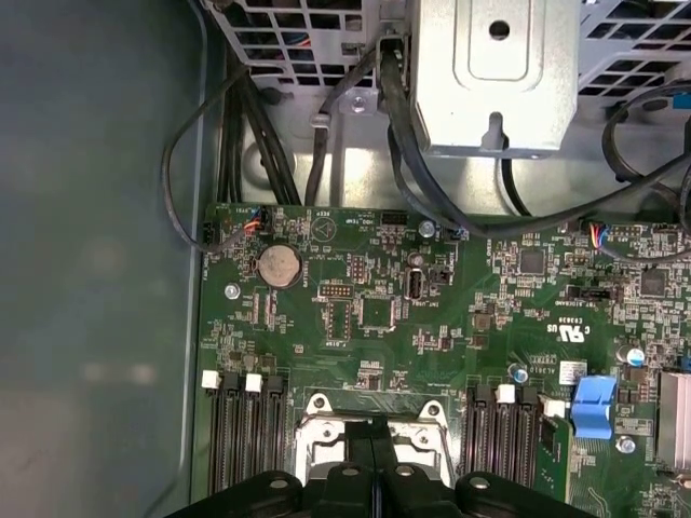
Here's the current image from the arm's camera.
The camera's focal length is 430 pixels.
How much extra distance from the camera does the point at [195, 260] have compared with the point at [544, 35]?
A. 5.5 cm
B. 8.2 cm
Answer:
B
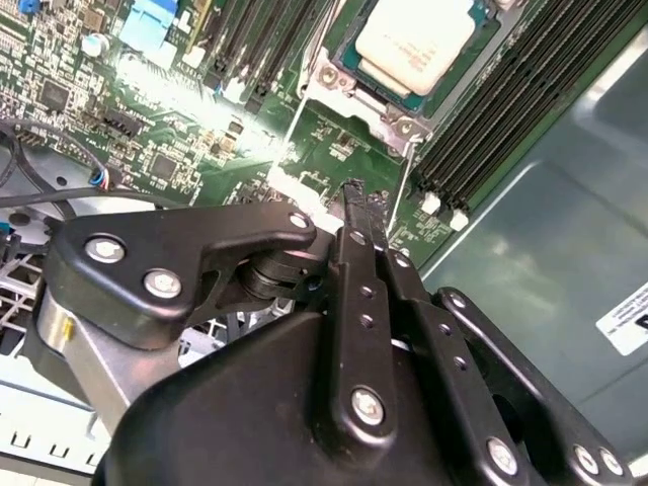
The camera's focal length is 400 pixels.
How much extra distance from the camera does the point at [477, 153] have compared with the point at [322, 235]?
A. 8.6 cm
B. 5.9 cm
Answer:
A
